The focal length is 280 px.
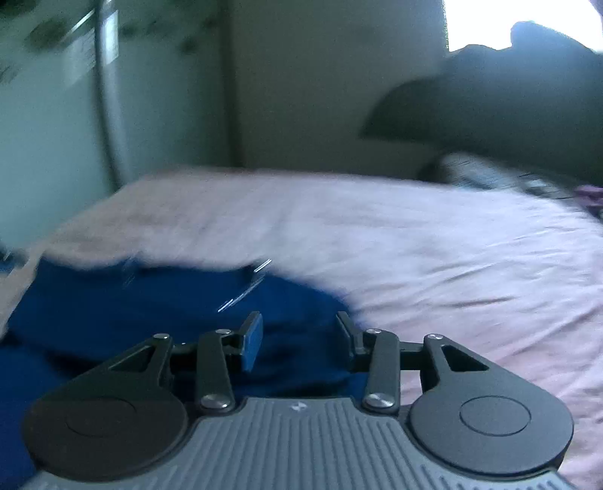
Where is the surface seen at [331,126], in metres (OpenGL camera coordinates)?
(0.167, 0.635, -1.321)

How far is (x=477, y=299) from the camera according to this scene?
0.249 metres

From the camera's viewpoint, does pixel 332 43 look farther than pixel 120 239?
Yes

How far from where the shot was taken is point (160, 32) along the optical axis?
838 millimetres

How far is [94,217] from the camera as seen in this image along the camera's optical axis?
51.2 cm

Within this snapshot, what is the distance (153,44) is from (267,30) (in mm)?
627

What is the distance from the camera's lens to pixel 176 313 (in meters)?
0.248

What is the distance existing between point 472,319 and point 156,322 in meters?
0.297

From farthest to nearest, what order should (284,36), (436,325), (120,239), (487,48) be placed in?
(284,36)
(487,48)
(120,239)
(436,325)

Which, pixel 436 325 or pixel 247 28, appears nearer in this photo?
pixel 436 325

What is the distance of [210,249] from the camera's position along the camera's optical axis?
0.371m

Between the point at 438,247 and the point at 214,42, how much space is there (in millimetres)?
1545

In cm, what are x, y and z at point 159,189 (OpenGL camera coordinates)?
(-34.8, 15.7, -63.3)

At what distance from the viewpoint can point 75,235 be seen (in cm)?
43.6

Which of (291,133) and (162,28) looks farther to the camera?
(291,133)

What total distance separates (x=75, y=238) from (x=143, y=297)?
1.058 feet

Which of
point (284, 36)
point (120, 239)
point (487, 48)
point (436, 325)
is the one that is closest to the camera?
point (436, 325)

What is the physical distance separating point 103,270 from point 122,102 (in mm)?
902

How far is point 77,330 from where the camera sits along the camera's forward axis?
0.214 m

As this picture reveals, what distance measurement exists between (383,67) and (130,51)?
3.674 feet

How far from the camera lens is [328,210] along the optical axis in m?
0.465

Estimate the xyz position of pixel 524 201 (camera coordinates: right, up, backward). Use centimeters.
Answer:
(51.3, 11.6, -48.0)

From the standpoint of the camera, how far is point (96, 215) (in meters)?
0.522
